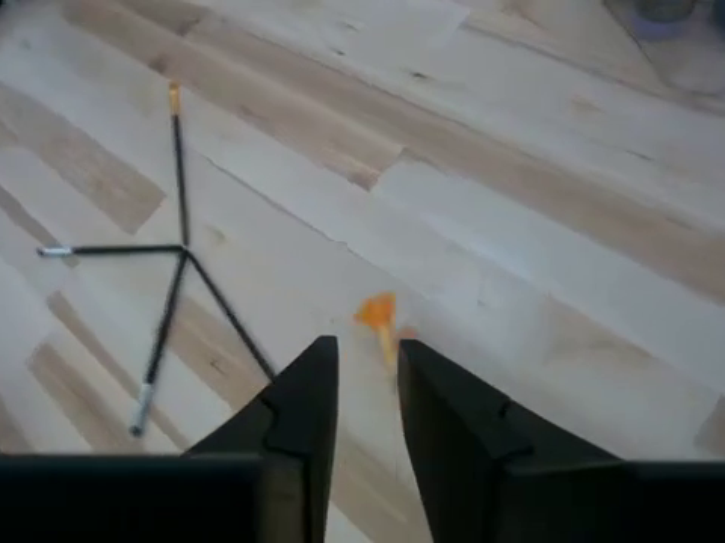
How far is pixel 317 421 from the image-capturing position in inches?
2.69

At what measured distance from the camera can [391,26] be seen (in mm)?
409

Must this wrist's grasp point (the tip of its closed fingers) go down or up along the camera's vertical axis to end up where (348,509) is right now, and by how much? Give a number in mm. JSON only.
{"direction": "down", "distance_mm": 120}

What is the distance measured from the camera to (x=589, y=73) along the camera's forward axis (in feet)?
1.17

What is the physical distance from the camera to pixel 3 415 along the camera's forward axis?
35.5cm

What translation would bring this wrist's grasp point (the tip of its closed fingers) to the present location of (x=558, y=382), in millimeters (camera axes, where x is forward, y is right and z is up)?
(179, 109, -44)

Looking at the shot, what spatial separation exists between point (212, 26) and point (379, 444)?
405 millimetres

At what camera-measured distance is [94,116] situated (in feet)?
1.48

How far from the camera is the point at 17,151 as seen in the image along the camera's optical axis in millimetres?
458

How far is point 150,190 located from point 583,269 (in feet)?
1.10

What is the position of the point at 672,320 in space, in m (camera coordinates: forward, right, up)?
(0.288, 0.173, -0.028)

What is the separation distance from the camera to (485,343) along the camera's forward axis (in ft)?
1.00

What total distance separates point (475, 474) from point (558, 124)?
12.96 inches

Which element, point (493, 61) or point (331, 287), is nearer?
point (331, 287)

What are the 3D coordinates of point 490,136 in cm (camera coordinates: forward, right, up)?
(35.4, 8.9, 9.5)

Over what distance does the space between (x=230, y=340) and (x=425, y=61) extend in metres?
0.26

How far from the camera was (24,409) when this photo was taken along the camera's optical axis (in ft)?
1.16

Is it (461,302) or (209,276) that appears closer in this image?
(461,302)

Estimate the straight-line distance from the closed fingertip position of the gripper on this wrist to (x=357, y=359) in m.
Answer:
0.21

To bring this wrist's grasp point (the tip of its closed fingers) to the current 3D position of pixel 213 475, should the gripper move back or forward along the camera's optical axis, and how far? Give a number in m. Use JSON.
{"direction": "back", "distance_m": 0.075}

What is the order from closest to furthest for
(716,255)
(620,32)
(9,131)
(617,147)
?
(716,255) < (617,147) < (620,32) < (9,131)

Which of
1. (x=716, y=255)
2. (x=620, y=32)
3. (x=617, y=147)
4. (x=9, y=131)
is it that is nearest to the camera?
(x=716, y=255)

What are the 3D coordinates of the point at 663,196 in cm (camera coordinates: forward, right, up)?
(31.4, 18.3, 4.6)

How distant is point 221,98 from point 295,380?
1.304 ft

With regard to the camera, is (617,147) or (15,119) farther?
(15,119)

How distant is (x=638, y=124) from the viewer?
334 mm

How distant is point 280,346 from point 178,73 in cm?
28.7
